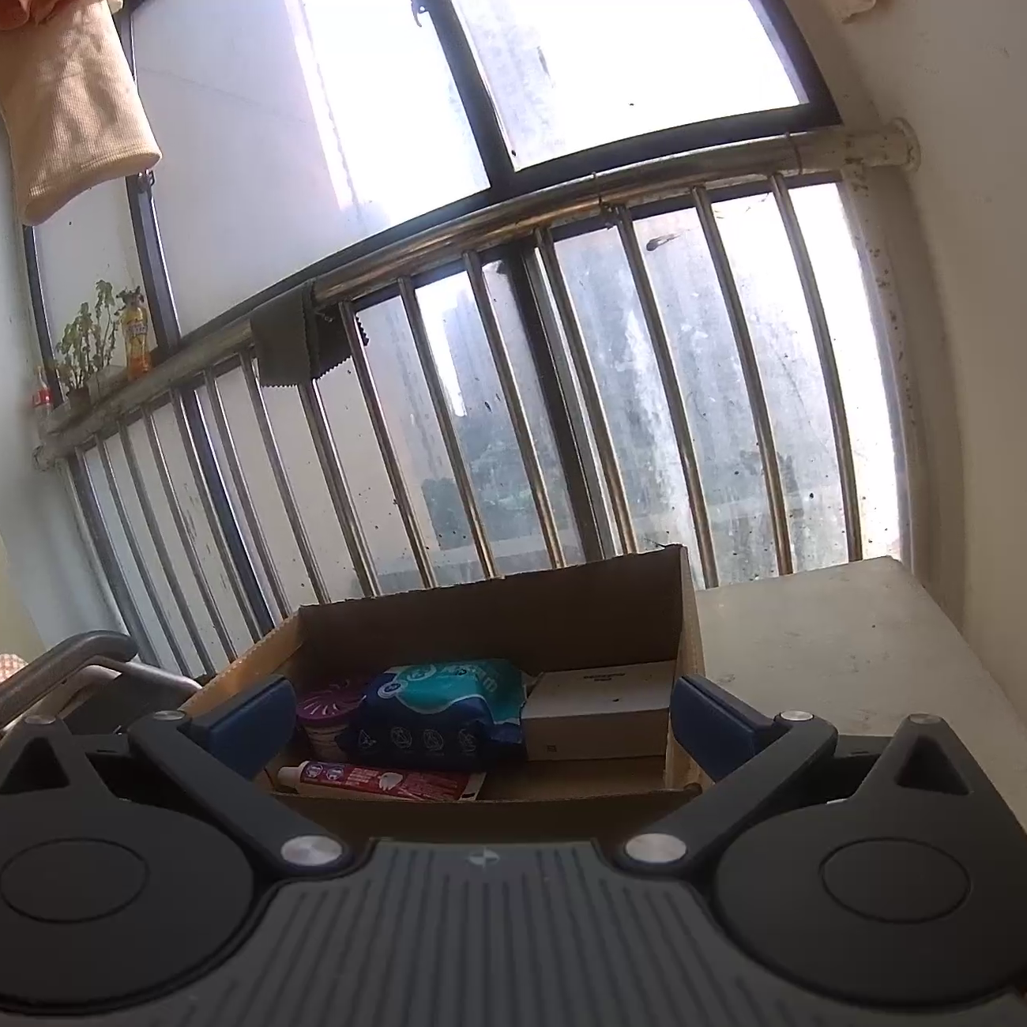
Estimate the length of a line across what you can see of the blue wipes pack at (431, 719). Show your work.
True size ≈ 7.3 cm
Opposite edges: (431, 663), (431, 768)
Size in the image = 768 - 663 = 105 px
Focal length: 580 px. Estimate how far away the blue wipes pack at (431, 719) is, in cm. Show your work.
Distance = focal length * true size / size in the image = 580 * 7.3 / 105 = 40.3 cm
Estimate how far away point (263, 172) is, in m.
0.994
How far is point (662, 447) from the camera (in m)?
0.915
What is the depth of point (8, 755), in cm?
6.1
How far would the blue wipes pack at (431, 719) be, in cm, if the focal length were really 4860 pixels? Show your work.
Distance = focal length * true size / size in the image = 4860 * 7.3 / 105 = 337.9 cm
